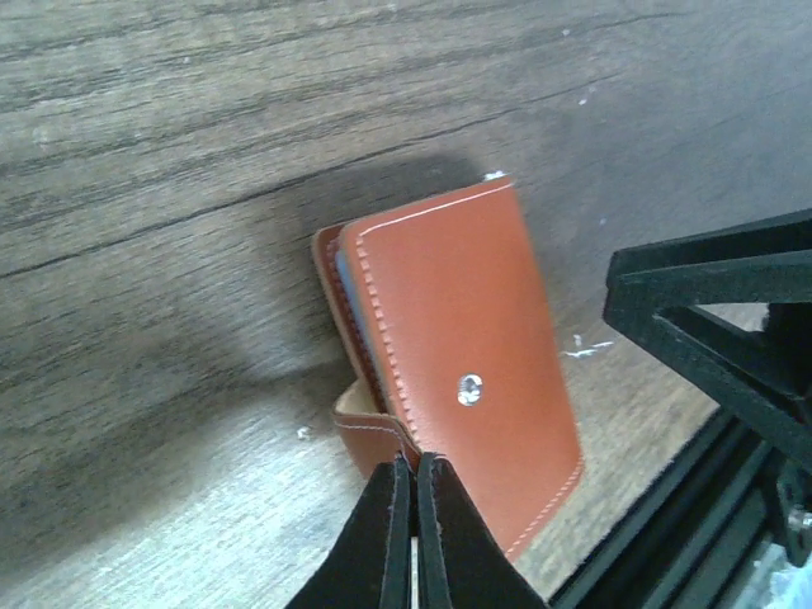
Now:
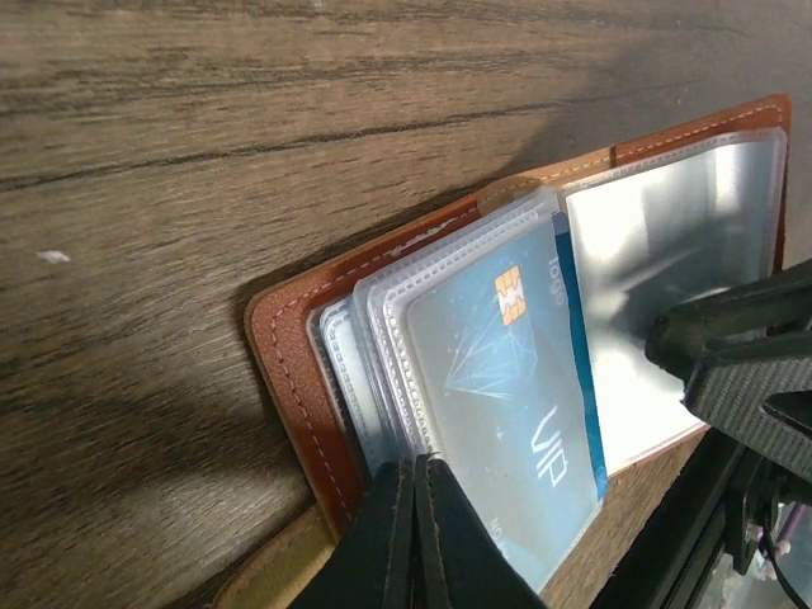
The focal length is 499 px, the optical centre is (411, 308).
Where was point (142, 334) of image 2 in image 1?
[31, 382]
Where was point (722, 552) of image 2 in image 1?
[768, 542]
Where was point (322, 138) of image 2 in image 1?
[159, 227]
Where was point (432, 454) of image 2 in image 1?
moved
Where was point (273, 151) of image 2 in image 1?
[117, 245]
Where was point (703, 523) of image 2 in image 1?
[725, 511]
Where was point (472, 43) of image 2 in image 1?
[297, 121]
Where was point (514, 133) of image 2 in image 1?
[359, 180]
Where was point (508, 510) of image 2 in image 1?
hidden
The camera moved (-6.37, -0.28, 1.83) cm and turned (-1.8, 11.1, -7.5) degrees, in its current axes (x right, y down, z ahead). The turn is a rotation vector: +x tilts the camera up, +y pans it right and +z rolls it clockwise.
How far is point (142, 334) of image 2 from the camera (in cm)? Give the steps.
Match in image 1: (31, 382)
Lens distortion: small
Without the rotation = (31, 382) rotated by (1.8, -11.1, 7.5) degrees = (-156, 312)
Parallax in x = -156 - 142 = -298 px
Pixels from centre = -156 - 411 = -567 px
Depth = (focal length * move right - pixels from centre * move ahead) / parallax = (499 * (-6.37) - (-567) * 1.83) / (-298) = (-3178.63 - (-1037.61)) / (-298) = -2141.02 / (-298) = 7.2 cm
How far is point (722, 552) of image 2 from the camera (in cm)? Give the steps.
Match in image 1: (768, 542)
Lens distortion: small
Without the rotation = (768, 542) rotated by (1.8, -11.1, 7.5) degrees = (607, 534)
Parallax in x = 607 - 722 = -115 px
Pixels from centre = 607 - 411 = 196 px
Depth = (focal length * move right - pixels from centre * move ahead) / parallax = (499 * (-6.37) - 196 * 1.83) / (-115) = (-3178.63 - 358.68) / (-115) = -3537.31 / (-115) = 30.8 cm
